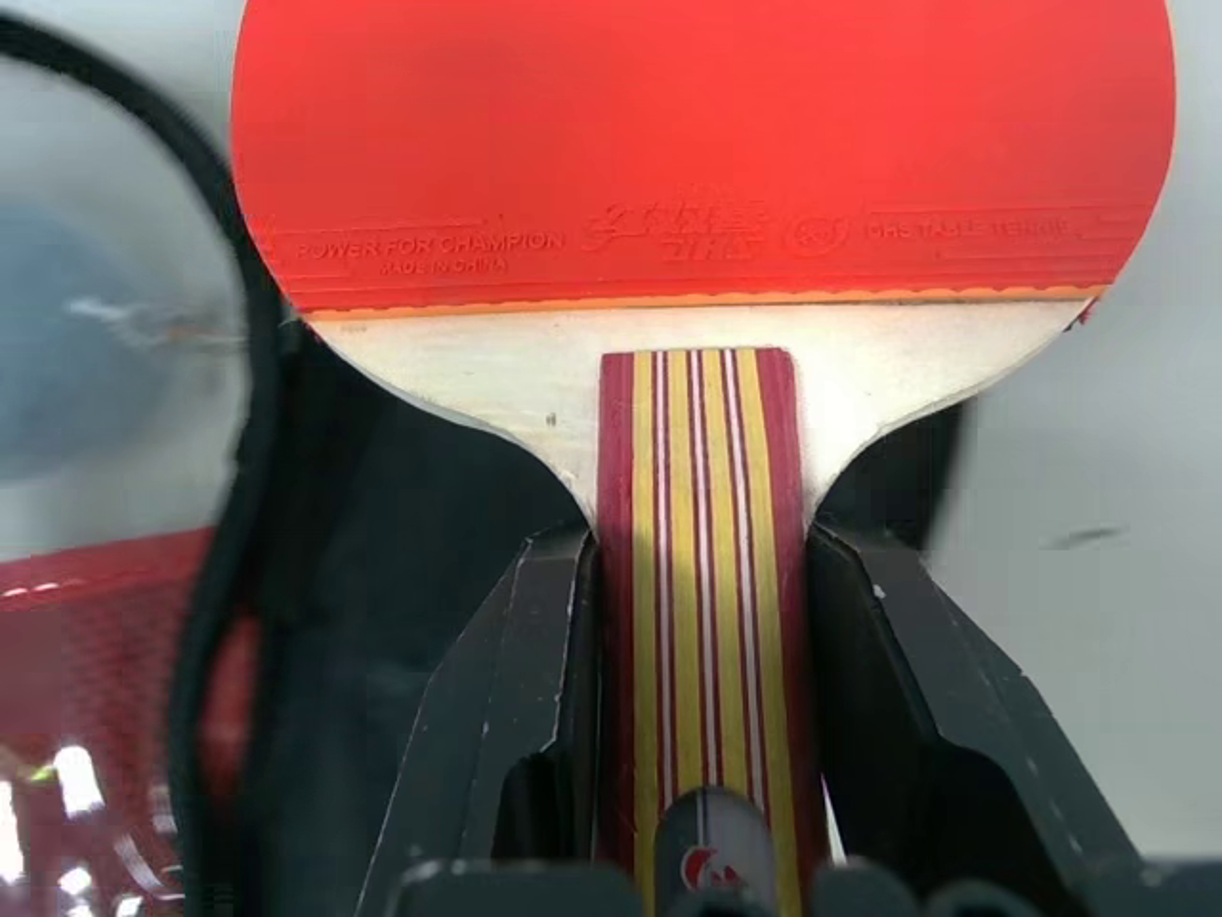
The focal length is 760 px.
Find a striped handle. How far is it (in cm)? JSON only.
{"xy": [707, 736], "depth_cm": 7.7}
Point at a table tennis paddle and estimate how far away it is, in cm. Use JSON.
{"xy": [684, 247], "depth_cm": 10.2}
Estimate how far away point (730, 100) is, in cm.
10.5
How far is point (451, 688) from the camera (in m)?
0.06
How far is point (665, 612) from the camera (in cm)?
8.2
